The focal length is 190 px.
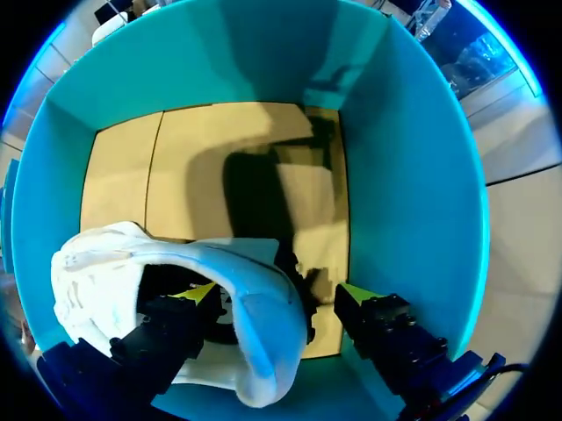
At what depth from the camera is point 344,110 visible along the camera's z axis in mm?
173

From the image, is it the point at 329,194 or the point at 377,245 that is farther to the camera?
the point at 329,194

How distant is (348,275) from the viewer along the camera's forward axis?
0.170 m

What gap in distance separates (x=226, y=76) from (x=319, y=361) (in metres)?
0.308

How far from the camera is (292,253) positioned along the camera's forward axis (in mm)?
168

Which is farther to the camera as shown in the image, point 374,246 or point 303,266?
point 303,266

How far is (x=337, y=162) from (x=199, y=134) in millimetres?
150

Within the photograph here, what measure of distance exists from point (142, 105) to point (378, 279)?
0.303 m

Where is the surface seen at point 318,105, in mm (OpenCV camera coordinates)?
(45, -126, 185)

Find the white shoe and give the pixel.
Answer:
[123,263]

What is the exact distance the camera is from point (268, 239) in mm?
164

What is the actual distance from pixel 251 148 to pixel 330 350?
0.232m

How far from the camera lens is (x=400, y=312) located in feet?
0.199

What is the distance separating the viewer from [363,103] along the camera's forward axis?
5.23 inches

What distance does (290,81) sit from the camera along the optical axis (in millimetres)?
149

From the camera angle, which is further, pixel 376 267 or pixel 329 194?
pixel 329 194

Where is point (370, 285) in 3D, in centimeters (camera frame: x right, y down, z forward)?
(7.3, 5.7, 12.9)

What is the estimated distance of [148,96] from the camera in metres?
0.139
